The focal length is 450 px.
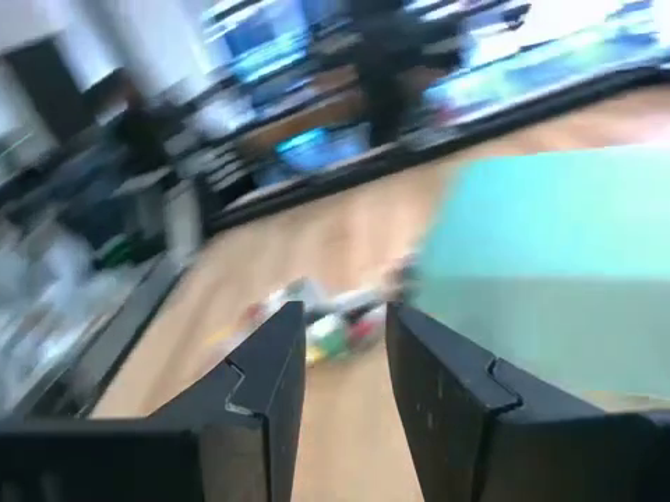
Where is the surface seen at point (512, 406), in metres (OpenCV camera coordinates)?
(0.024, 0.021, 0.063)

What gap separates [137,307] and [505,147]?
0.55 metres

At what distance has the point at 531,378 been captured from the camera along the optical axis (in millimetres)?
72

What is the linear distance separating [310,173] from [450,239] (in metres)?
0.48

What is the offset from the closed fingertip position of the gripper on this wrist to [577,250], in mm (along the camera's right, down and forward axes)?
(145, -19, 180)

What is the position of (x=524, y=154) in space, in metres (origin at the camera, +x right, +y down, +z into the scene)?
(0.238, -0.123, 0.586)

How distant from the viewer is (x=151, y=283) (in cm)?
67.7

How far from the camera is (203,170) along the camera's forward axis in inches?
31.45

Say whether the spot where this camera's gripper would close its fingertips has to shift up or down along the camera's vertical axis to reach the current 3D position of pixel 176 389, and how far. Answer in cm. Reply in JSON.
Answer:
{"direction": "down", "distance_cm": 11.3}

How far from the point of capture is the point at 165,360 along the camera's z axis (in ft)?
1.57

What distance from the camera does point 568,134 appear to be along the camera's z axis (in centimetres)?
58.6

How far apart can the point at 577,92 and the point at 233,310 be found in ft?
1.86

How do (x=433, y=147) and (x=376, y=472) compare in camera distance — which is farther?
(x=433, y=147)

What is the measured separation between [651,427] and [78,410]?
1.647 ft

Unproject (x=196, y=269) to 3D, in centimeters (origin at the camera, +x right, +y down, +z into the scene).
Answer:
(-21.2, 2.9, 68.5)

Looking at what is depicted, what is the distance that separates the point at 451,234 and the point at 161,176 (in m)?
0.58

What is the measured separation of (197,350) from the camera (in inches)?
18.48

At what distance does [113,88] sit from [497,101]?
617 mm

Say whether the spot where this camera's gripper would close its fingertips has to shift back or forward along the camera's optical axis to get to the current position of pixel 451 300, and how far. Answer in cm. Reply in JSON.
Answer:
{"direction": "forward", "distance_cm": 19.8}

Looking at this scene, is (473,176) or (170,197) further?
(170,197)

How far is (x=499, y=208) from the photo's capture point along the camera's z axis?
1.149 ft

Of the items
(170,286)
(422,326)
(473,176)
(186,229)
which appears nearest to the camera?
(422,326)

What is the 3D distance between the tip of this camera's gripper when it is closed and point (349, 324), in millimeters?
280

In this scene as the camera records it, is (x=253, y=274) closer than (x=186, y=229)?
Yes

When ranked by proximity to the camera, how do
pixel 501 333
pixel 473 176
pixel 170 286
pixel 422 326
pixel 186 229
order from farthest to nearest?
pixel 186 229, pixel 170 286, pixel 473 176, pixel 501 333, pixel 422 326

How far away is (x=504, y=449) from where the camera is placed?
0.196ft

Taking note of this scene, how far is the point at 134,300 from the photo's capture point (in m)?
0.63
